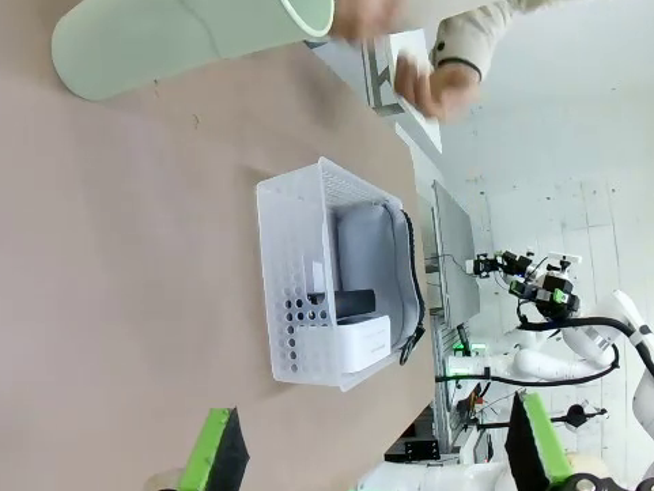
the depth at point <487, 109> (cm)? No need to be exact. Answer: Approximately 340 centimeters.
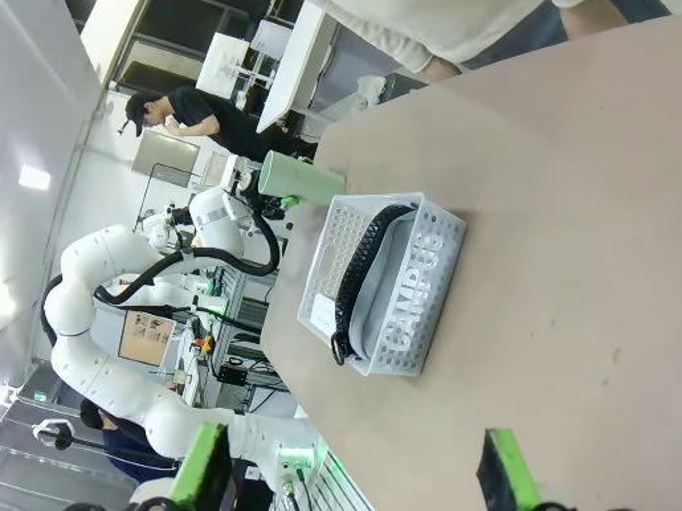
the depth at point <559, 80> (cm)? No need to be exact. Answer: Approximately 46 centimeters.
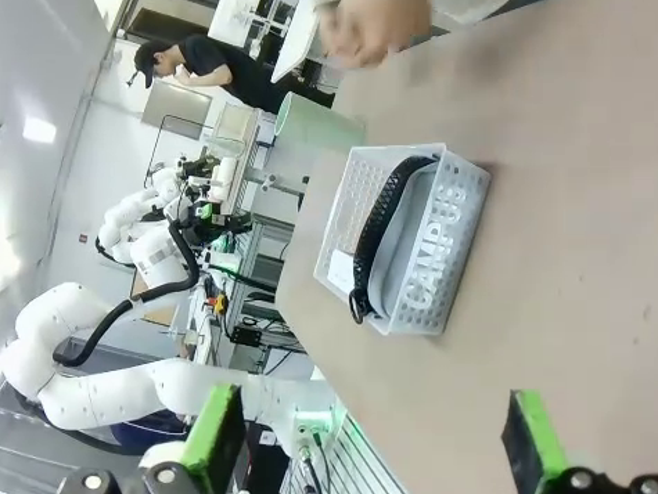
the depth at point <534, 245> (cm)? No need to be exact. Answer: Approximately 45 centimeters.
